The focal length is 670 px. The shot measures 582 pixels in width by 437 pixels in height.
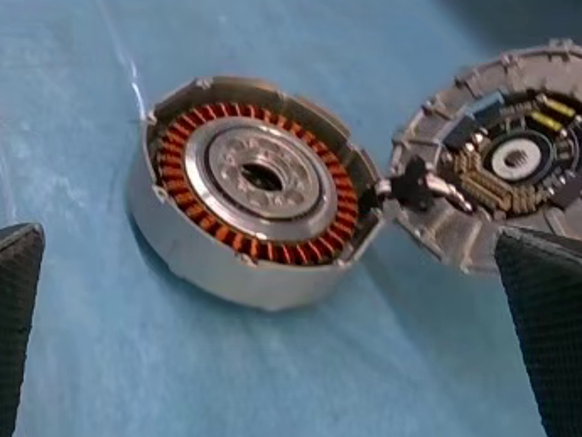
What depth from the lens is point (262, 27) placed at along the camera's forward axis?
0.360 m

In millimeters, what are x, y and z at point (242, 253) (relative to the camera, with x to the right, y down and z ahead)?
(-16, 12, 219)

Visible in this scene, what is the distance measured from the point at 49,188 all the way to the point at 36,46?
0.082 metres

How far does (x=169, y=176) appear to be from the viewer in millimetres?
226

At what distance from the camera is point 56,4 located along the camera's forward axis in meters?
0.301

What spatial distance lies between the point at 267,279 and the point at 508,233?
0.407ft

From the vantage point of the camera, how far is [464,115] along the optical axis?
258 mm

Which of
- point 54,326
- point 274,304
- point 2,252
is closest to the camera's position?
point 2,252

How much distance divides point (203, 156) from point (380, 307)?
0.292 feet

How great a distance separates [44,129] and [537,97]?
0.592ft

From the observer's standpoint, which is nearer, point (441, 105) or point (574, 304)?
point (574, 304)

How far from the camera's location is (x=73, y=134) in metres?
0.254

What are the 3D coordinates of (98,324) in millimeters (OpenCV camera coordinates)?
(-61, 34, 208)

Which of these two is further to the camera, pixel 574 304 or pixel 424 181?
pixel 424 181

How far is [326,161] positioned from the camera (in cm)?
26.5

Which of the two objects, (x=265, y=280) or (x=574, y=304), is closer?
(x=574, y=304)

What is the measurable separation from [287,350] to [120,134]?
10.9 cm

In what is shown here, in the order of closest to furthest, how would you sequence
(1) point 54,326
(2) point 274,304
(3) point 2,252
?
(3) point 2,252 → (1) point 54,326 → (2) point 274,304

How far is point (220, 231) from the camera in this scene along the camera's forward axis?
0.219m

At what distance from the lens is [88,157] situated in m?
0.250

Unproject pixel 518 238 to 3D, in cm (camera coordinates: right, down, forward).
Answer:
(3.3, 0.3, 10.4)

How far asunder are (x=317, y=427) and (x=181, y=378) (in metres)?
0.046

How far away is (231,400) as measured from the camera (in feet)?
0.692
